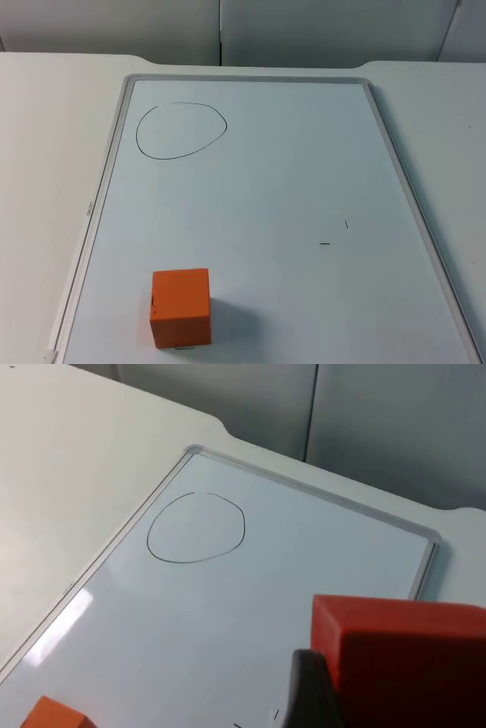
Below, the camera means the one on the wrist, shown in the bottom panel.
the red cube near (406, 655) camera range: 9.5 centimeters.
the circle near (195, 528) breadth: 13.0 centimeters.
